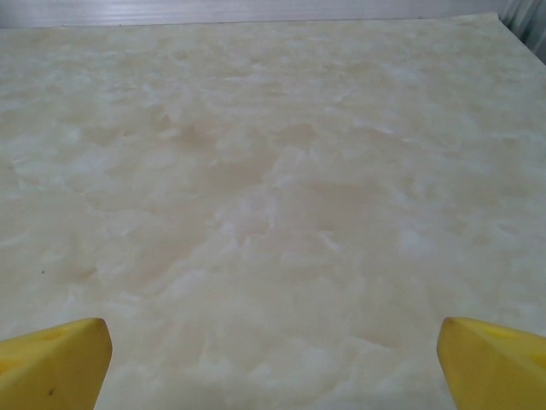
Point x=177, y=240 and point x=316, y=371: which one is nearer to the camera? Tell me briefly.
Answer: The closer one is point x=316, y=371.
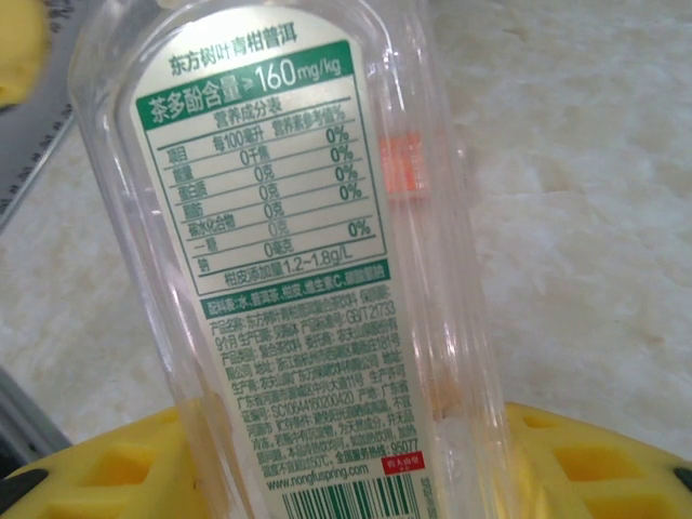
Point x=208, y=325 and point x=527, y=125: which one is nearer to the camera? Tell me briefly.
Answer: The closer one is point x=208, y=325.
